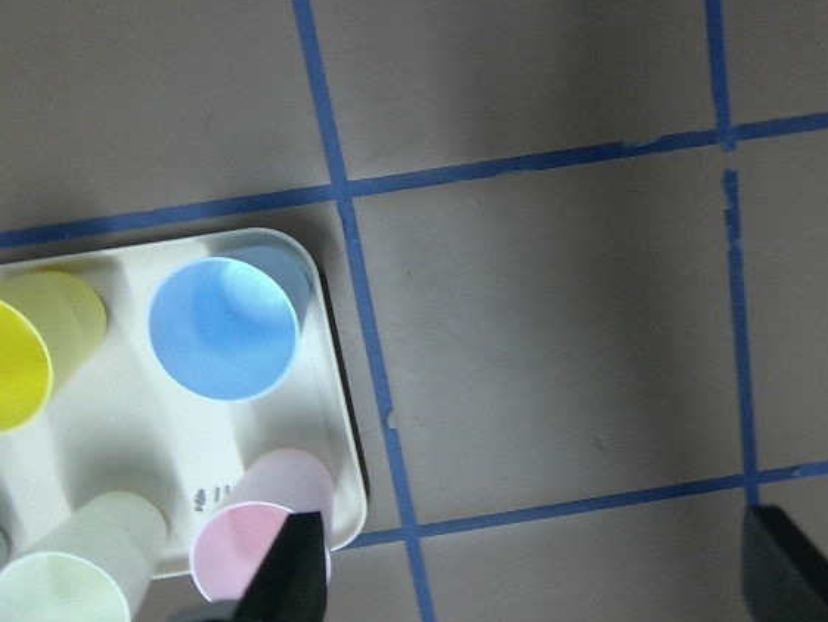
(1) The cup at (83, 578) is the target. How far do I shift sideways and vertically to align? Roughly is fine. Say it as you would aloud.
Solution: Left by twenty-three centimetres and down by thirteen centimetres
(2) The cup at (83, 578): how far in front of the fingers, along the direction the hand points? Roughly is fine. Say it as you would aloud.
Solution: Twenty centimetres
